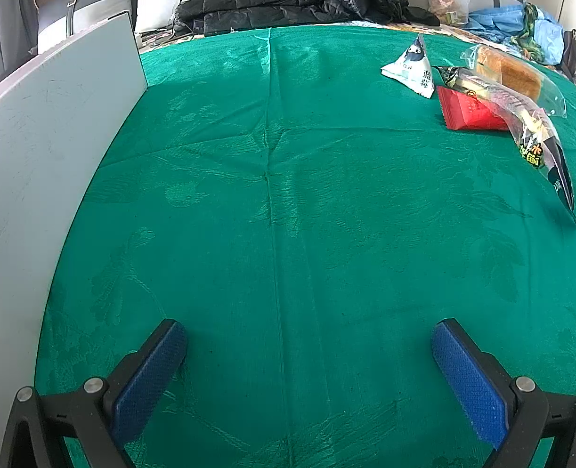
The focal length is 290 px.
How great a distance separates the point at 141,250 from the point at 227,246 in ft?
0.164

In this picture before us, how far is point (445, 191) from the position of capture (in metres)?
0.158

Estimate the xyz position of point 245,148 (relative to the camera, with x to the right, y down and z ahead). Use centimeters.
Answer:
(-2.9, -5.9, 19.2)

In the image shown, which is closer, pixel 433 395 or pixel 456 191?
pixel 433 395

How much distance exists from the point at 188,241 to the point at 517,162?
24.4 cm

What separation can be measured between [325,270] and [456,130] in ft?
0.560

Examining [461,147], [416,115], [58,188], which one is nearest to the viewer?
[58,188]

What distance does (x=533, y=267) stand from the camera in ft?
0.396

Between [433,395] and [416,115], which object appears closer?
[433,395]

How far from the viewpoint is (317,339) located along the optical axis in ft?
0.370

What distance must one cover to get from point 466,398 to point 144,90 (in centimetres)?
37.9

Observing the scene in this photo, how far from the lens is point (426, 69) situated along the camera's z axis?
0.742ft

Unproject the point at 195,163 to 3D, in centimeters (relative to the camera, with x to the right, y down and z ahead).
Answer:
(-6.3, -4.7, 18.6)

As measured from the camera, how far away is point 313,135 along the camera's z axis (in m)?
0.196

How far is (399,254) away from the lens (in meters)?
0.134

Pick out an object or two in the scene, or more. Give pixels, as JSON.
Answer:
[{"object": "grey board", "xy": [21, 197]}]

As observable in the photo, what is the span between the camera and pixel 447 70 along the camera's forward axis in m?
0.221

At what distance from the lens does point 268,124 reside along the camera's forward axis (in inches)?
8.20
